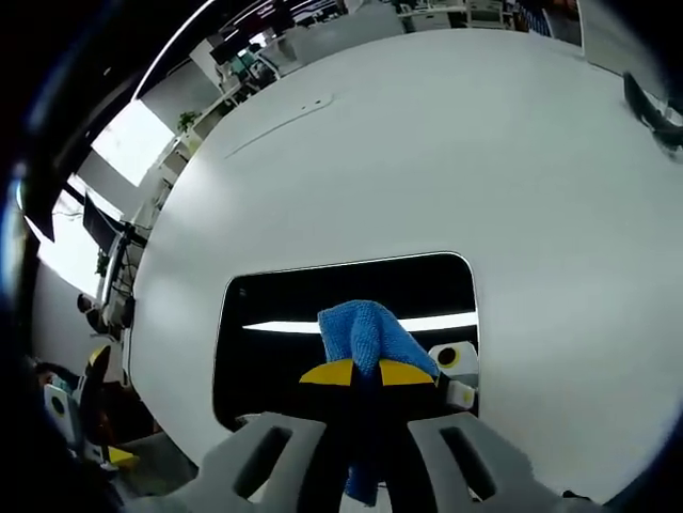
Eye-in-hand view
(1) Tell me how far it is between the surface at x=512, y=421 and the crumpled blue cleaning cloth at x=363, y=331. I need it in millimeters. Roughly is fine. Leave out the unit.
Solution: 113
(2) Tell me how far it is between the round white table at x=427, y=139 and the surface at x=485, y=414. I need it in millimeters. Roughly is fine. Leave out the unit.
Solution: 242
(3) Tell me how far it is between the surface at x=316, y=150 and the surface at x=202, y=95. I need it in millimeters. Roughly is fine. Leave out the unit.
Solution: 4458
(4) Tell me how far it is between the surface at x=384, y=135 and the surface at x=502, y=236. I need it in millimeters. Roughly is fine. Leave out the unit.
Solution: 171
